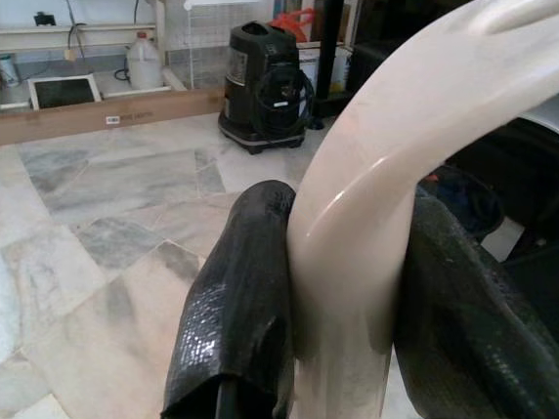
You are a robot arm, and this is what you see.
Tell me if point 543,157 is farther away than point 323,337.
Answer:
yep
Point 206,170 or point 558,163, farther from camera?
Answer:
Of point 206,170 and point 558,163, the one with the larger depth is point 206,170.
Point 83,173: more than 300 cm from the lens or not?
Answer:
nope
